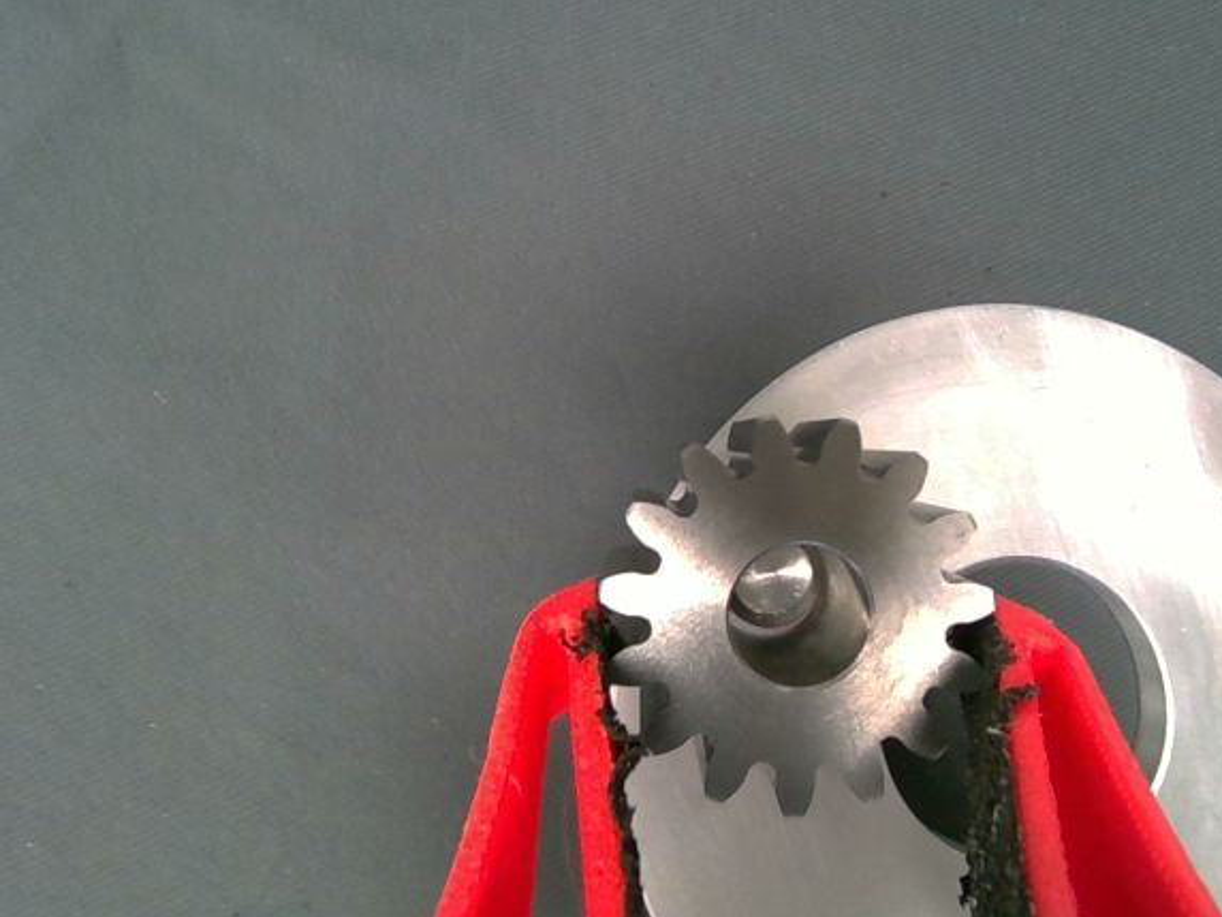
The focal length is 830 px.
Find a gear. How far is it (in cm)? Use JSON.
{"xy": [800, 603], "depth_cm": 9.5}
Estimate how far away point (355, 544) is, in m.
0.133
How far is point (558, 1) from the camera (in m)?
0.148
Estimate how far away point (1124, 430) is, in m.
0.136
